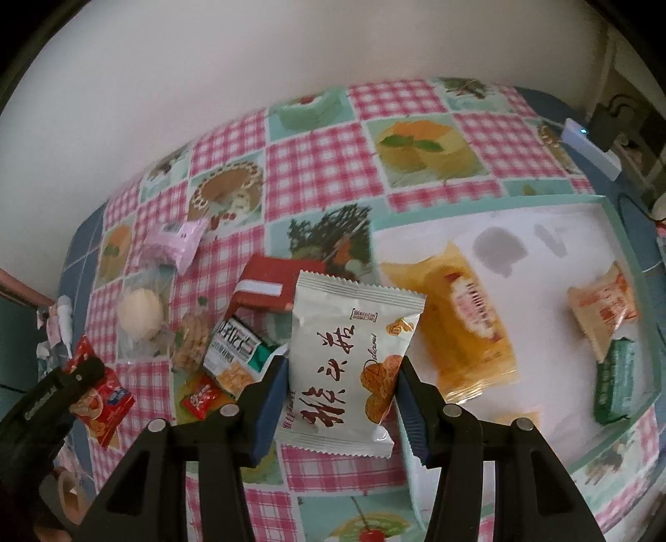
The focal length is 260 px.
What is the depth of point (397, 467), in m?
0.148
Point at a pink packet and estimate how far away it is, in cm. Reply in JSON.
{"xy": [172, 243], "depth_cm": 21.6}
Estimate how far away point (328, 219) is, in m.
0.224
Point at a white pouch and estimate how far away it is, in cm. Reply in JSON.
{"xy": [352, 332], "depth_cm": 10.8}
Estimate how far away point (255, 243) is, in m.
0.232
